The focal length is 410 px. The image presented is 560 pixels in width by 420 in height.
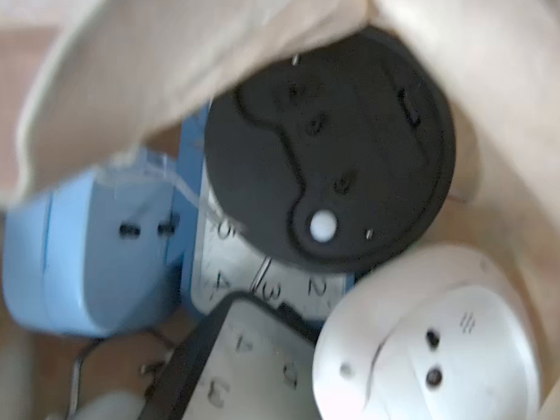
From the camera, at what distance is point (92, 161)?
8.9 cm

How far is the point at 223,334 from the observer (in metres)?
0.175

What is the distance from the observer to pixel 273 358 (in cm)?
18.4

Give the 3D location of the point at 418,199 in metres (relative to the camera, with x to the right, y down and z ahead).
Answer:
(0.063, -0.004, 0.176)

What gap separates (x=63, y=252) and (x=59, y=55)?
0.138 meters

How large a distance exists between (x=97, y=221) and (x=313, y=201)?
9.6 cm

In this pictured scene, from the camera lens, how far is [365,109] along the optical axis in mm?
190

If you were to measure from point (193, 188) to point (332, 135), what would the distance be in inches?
3.79

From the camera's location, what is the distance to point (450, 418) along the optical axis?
0.138 m

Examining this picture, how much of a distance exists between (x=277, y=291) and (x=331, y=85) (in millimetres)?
113

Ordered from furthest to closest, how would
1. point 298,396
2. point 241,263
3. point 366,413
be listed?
point 241,263
point 298,396
point 366,413

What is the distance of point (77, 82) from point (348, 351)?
0.118 metres

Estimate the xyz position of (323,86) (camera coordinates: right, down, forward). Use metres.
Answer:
(0.022, -0.054, 0.195)

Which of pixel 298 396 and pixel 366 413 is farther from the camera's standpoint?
pixel 298 396

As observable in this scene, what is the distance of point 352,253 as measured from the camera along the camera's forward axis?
178 mm

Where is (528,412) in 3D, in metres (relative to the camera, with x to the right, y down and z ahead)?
(0.096, 0.073, 0.140)

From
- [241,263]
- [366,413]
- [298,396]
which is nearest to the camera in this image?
[366,413]

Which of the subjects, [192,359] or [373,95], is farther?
[373,95]

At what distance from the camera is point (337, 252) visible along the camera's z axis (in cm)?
17.9

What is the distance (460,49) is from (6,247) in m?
0.190

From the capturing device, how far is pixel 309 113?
0.194m

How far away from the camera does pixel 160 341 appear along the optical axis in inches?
9.51
